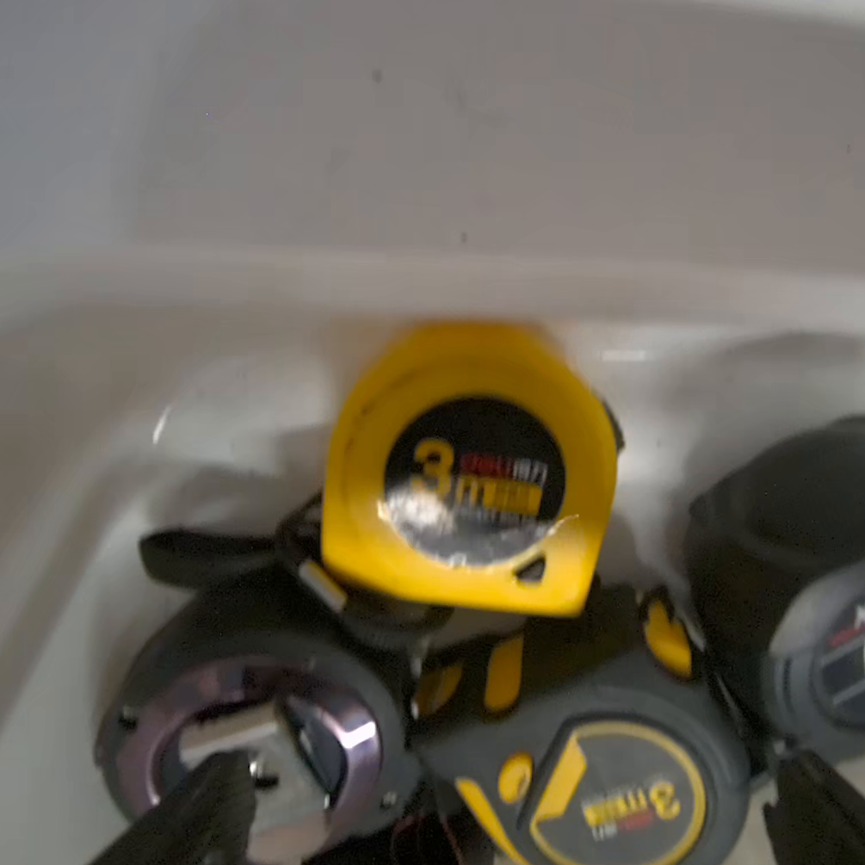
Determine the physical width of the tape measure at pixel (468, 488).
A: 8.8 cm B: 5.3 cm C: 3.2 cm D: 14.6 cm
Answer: B
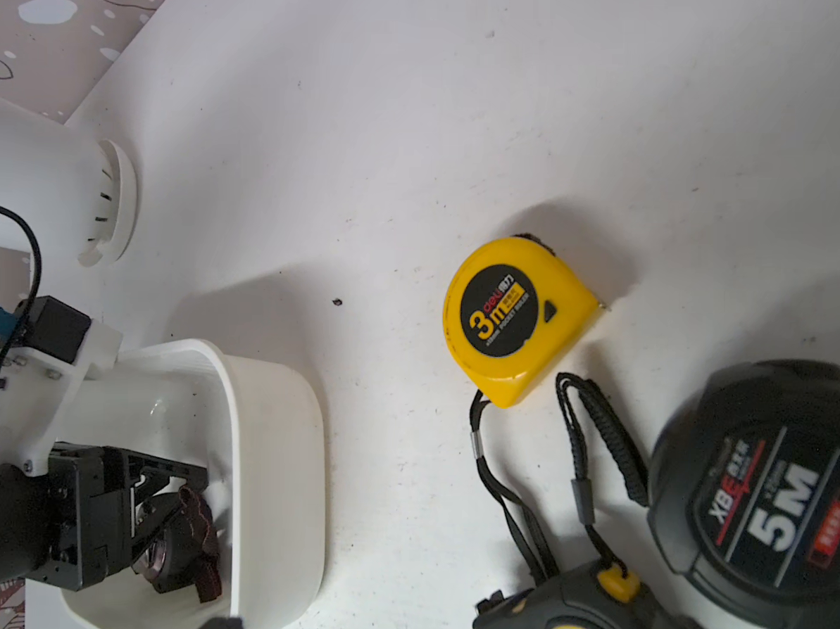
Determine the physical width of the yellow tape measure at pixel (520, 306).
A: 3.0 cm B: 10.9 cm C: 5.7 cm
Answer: C
